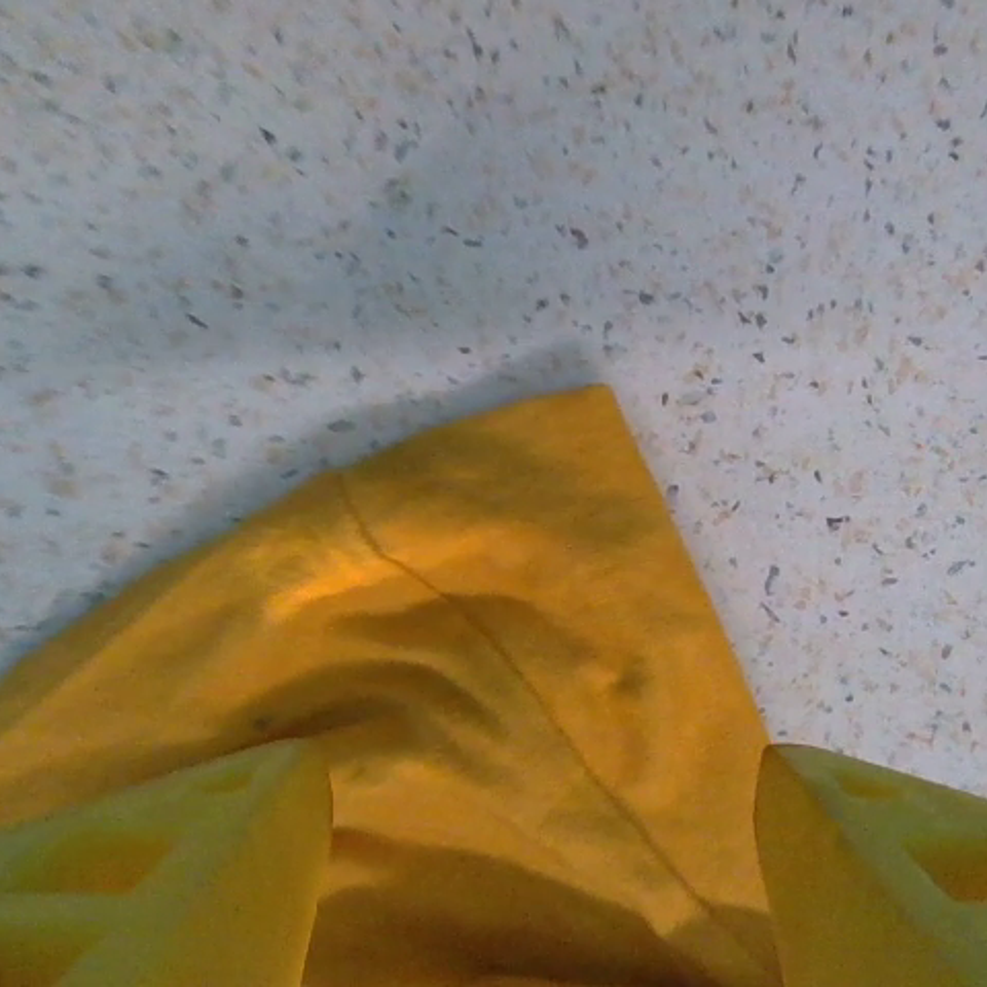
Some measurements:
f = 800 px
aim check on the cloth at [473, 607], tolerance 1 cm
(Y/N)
N

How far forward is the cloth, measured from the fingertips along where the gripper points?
approximately 6.0 cm

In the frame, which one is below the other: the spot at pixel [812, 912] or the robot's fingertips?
the spot at pixel [812, 912]

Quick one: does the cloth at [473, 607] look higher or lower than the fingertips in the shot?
higher

